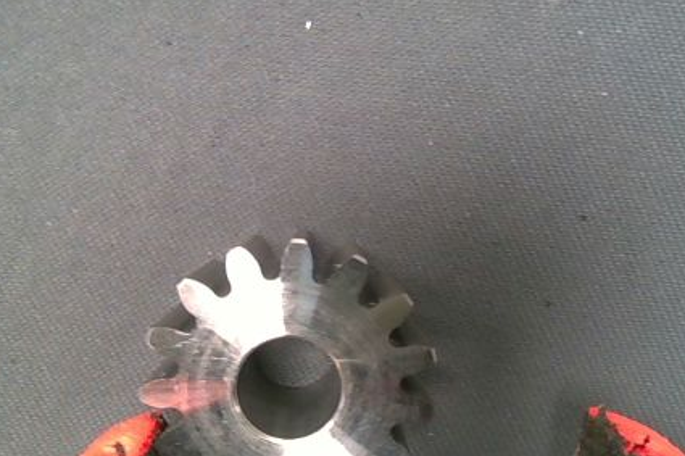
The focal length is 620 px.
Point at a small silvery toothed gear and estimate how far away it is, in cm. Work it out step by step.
Location: (297, 439)
Opposite edges: (164, 354), (416, 413)
Size in pixels = √((416 − 164)² + (413 − 354)²) = 259 px
Actual size ≈ 4.0 cm
Depth = focal length × actual size ÷ size in pixels = 620 × 4.0 ÷ 259 = 9.6 cm
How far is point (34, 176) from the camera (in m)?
0.11
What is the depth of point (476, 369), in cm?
11.3
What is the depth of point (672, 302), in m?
0.11
